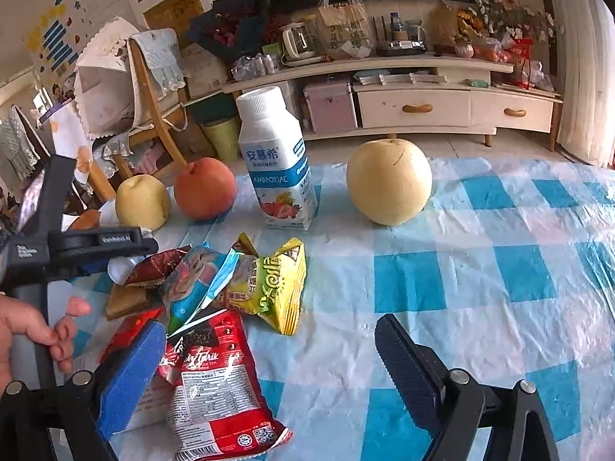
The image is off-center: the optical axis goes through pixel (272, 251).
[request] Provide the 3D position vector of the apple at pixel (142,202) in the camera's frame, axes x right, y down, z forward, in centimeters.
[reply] (-16.1, -5.3, 32.0)
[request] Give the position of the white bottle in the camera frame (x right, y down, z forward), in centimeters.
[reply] (0.2, -8.0, 21.5)
